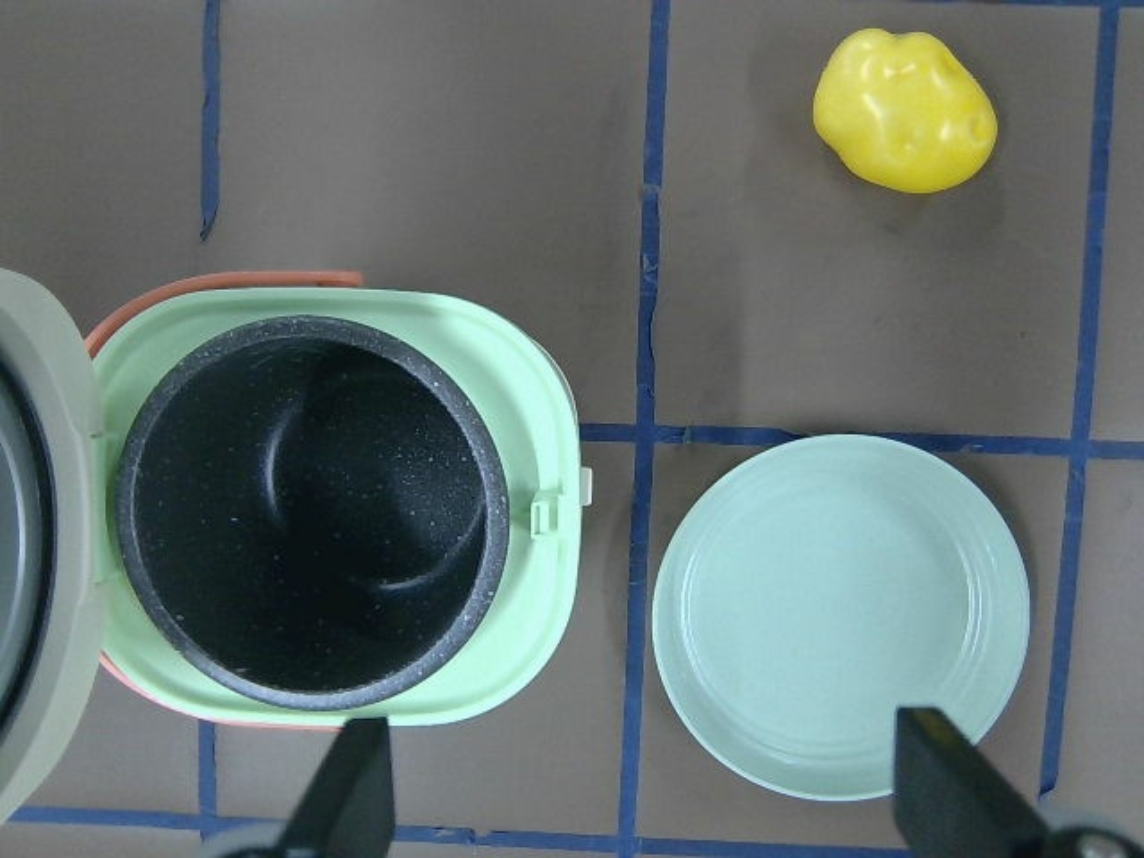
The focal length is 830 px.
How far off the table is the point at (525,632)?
The point at (525,632) is 15.3 centimeters above the table.
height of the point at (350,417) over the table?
The point at (350,417) is 6.9 centimeters above the table.
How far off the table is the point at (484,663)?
Relative to the table, the height of the point at (484,663) is 15.2 centimeters.
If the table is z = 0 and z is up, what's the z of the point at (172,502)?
Measured up from the table, the point at (172,502) is at 14.5 centimeters.
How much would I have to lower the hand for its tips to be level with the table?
The fingertips are 30.7 centimeters off the table.
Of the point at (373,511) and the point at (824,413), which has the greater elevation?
The one that's higher is the point at (373,511).
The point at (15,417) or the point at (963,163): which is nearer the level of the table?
Of the point at (15,417) and the point at (963,163), the point at (963,163) is lower.
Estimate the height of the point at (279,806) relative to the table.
Relative to the table, the height of the point at (279,806) is 0.0 centimeters.
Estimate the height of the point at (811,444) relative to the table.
Measured up from the table, the point at (811,444) is at 2.2 centimeters.
